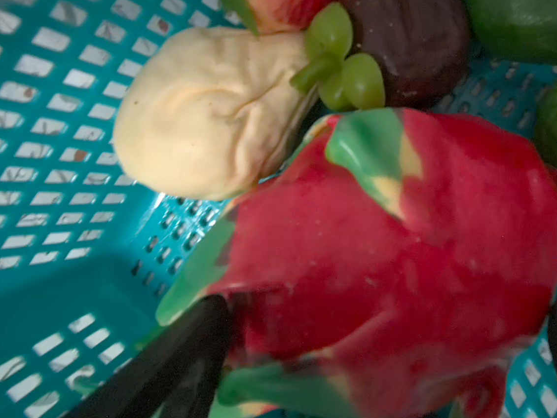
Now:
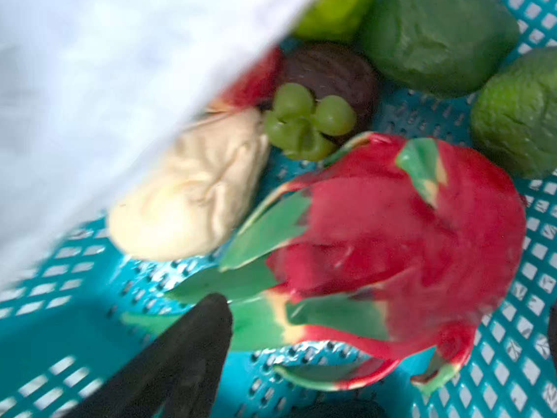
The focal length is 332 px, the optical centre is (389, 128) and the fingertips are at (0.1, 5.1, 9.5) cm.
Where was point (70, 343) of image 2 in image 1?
[90, 300]
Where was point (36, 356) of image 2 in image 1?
[52, 312]
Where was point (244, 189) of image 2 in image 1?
[283, 123]
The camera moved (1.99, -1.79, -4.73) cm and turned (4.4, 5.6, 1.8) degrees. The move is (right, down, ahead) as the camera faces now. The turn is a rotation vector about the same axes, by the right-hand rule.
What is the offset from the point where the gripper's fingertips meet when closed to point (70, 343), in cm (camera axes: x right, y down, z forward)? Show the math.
In image 1: (90, 300)
Lens distortion: small
Corrected for the turn = (90, 300) rotated by (-4.4, -5.6, -1.8) degrees = (15, 366)
Parallax in x = 15 - 70 = -55 px
Pixels from centre = 15 - 389 = -374 px
Depth = (focal length * move right - pixels from centre * move ahead) / parallax = (332 * 1.99 - (-374) * (-4.73)) / (-55) = (660.68 - 1769.02) / (-55) = -1108.34 / (-55) = 20.2 cm
Right of the camera: about -19.5 cm
Down from the camera: about 12.3 cm
From the fingertips = (right, down, depth) - fingertips = (-19.5, 12.3, 20.2) - (0.1, 5.1, 9.5) = (-19.6, 7.2, 10.7) cm
Would closing now pinch that exact spot? no
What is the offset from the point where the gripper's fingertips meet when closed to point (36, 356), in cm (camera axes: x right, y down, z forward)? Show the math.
In image 1: (52, 312)
Lens distortion: small
Corrected for the turn = (52, 312) rotated by (-4.4, -5.6, -1.8) degrees = (-35, 385)
Parallax in x = -35 - 36 = -71 px
Pixels from centre = -35 - 389 = -424 px
Depth = (focal length * move right - pixels from centre * move ahead) / parallax = (332 * 1.99 - (-424) * (-4.73)) / (-71) = (660.68 - 2005.52) / (-71) = -1344.84 / (-71) = 18.9 cm
Right of the camera: about -20.2 cm
Down from the camera: about 12.1 cm
From the fingertips = (right, down, depth) - fingertips = (-20.2, 12.1, 18.9) - (0.1, 5.1, 9.5) = (-20.3, 7.0, 9.4) cm
Would closing now pinch that exact spot? no
